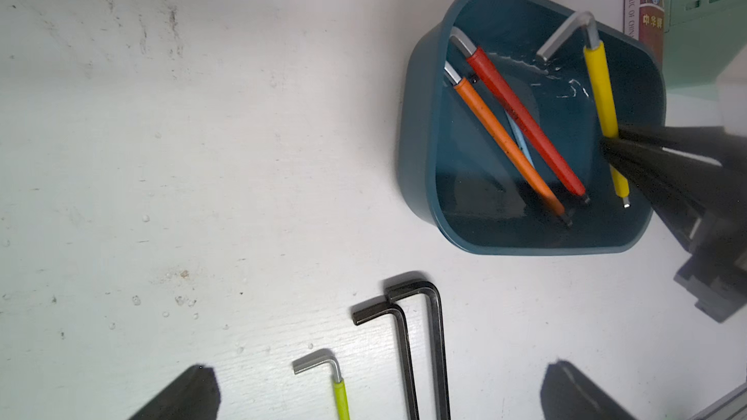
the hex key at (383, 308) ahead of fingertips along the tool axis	136 mm
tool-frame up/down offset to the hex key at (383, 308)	down: 114 mm
